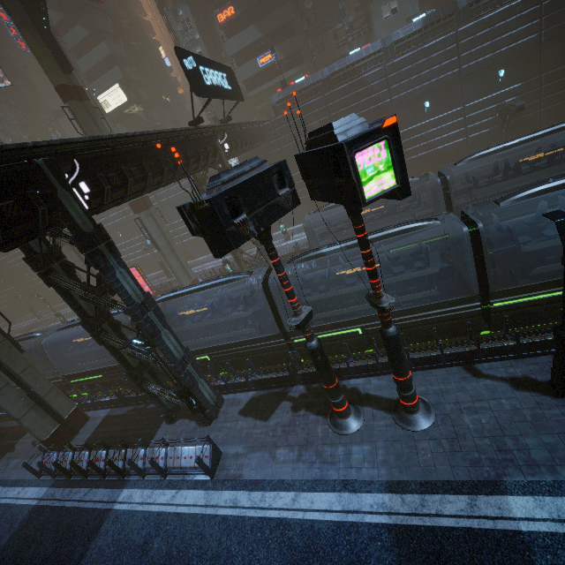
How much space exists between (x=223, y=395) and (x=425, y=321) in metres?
10.3

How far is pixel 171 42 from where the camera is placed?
65938 mm

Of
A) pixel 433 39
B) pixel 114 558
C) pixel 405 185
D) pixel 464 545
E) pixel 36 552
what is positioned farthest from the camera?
pixel 433 39

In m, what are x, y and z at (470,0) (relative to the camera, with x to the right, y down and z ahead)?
(15.86, -23.73, 23.77)

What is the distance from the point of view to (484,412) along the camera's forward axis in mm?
9117

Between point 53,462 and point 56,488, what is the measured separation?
59.1 inches

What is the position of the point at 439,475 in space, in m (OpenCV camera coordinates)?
(4.53, 5.57, 8.16)

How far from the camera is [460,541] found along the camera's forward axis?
688 cm

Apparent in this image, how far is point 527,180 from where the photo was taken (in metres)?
16.3

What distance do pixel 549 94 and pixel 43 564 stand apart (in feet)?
149

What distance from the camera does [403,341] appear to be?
11742 millimetres

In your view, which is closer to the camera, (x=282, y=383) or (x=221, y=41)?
(x=282, y=383)

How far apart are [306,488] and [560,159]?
20160 mm

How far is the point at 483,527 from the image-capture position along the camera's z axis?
6.94 metres

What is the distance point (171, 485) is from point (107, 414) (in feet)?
27.6

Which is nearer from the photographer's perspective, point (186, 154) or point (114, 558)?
point (114, 558)

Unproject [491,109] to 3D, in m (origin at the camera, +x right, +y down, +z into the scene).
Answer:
(19.68, -16.35, 26.62)

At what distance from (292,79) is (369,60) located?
15.1 metres

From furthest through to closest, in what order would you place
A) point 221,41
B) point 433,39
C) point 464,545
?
point 221,41
point 433,39
point 464,545

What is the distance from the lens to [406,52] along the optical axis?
1049 inches

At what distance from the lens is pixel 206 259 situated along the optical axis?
128 feet

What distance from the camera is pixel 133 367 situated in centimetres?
1287
